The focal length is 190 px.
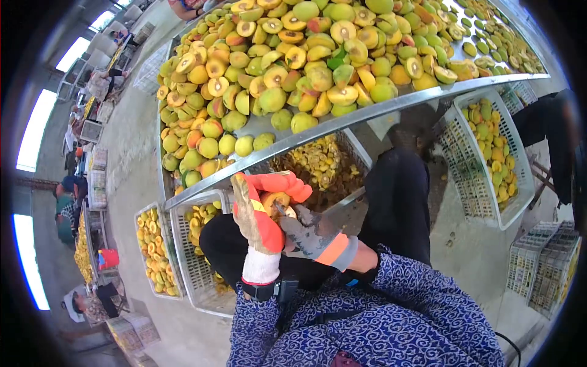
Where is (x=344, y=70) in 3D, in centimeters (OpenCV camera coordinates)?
(9.1, -24.3, 32.3)

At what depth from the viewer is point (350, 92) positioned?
0.358m

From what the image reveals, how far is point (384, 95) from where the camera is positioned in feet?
1.178

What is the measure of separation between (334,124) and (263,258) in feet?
0.977

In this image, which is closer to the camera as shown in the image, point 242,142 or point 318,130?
point 318,130

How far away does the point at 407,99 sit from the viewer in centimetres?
34.3

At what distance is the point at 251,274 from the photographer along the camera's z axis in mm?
281

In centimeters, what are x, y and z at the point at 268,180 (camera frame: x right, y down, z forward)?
(-4.6, -1.3, 27.6)

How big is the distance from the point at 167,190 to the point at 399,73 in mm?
806

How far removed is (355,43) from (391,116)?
1.807 ft

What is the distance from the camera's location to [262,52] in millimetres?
383

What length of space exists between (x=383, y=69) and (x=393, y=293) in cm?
50.4

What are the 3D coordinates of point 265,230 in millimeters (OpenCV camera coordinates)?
(-51, 59, 266)

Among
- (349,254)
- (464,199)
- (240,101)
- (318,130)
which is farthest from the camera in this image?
(464,199)

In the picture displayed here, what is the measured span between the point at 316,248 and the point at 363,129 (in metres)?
0.688

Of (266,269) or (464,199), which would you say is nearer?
(266,269)

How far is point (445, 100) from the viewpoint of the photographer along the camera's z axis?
2.190 feet

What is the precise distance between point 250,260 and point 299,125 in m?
0.306

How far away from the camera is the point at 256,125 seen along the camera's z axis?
49.7cm

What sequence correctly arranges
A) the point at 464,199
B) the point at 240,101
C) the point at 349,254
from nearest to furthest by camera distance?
1. the point at 349,254
2. the point at 240,101
3. the point at 464,199

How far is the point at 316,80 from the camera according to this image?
0.348 metres

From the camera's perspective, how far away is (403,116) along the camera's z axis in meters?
0.749

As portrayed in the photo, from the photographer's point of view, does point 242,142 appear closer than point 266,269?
No
